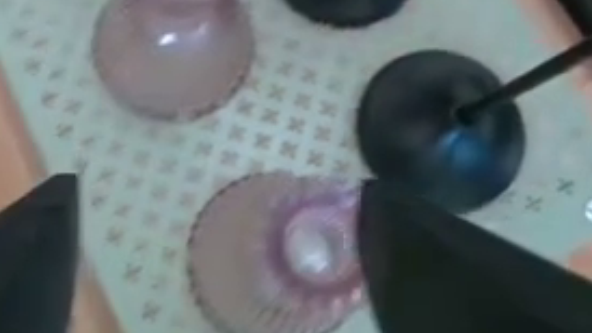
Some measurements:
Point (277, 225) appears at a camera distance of 29 centimeters.
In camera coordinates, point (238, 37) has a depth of 29 centimeters.
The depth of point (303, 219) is 29 centimeters.
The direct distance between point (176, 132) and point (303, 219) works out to 6 centimeters.
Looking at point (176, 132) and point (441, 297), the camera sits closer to point (441, 297).
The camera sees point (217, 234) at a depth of 29 centimeters.
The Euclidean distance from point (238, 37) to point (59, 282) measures 21 centimeters.
